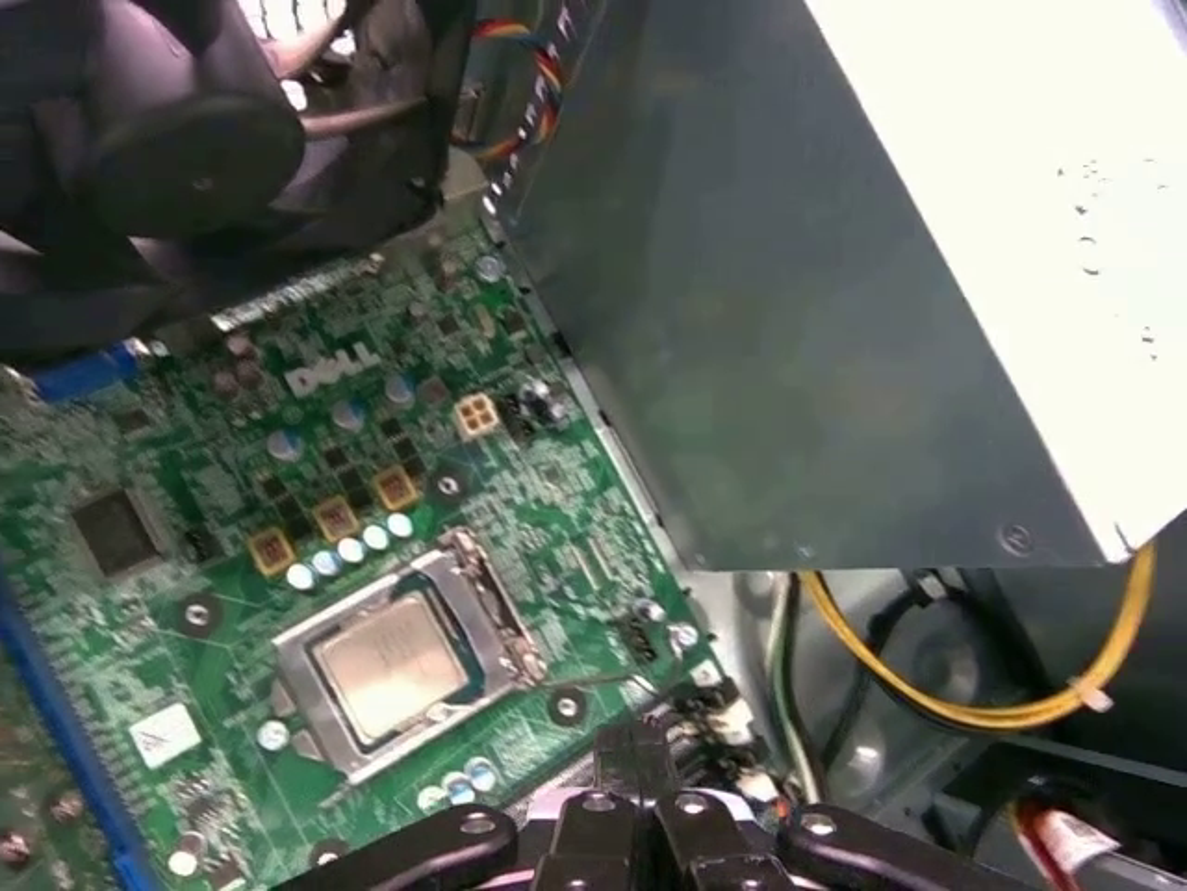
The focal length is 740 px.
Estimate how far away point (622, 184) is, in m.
0.173
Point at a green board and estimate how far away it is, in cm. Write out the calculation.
Position in the image: (167, 437)
Edge pixels: (69, 693), (594, 430)
Span in the image = √((594 - 69)² + (693 - 430)²) = 587 px
Actual span ≈ 16.0 cm
Distance from the camera = focal length · actual span / span in the image = 740 · 16.0 / 587 = 20.2 cm
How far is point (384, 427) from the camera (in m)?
0.219
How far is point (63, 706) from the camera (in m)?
0.181
